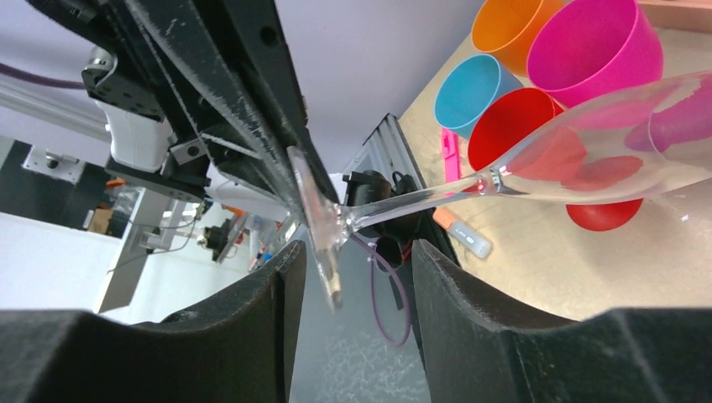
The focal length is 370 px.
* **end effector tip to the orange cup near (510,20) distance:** 36 centimetres
